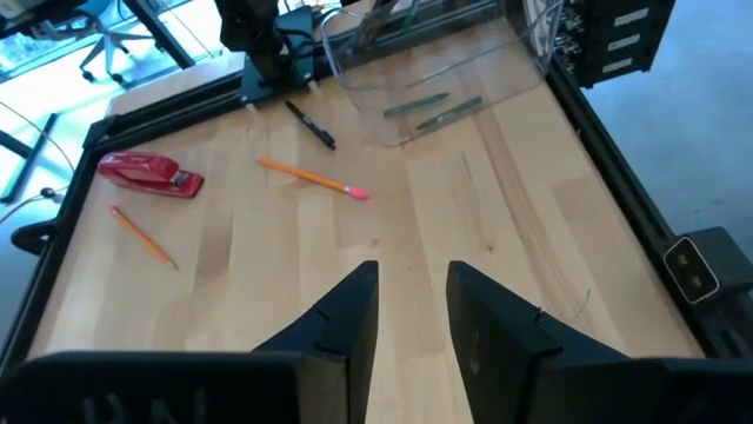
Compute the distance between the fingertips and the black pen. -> Approximately 43.9 cm
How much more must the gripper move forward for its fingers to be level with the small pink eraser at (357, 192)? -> Approximately 34.0 cm
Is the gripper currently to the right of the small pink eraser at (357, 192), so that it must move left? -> Yep
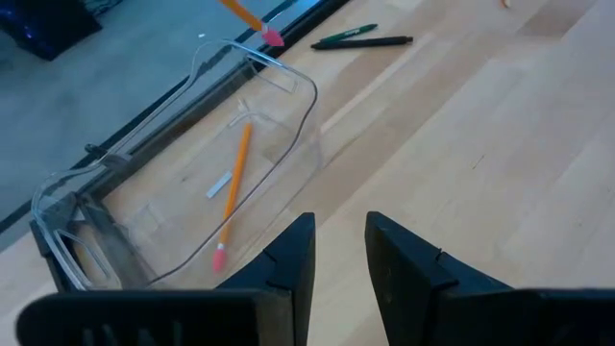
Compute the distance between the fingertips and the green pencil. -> Approximately 43.6 cm
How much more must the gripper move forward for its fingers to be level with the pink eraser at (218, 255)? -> Approximately 19.2 cm
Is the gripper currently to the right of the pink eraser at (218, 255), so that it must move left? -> Yep
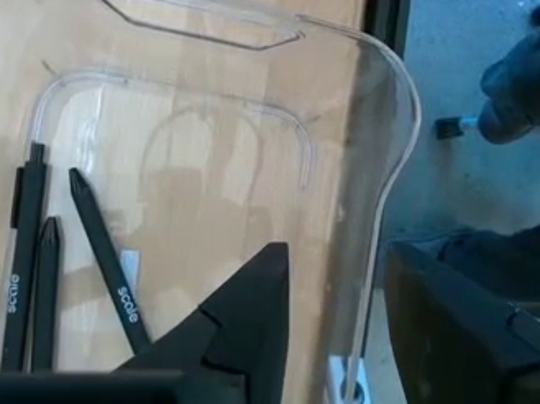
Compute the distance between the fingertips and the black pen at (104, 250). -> Approximately 18.8 cm
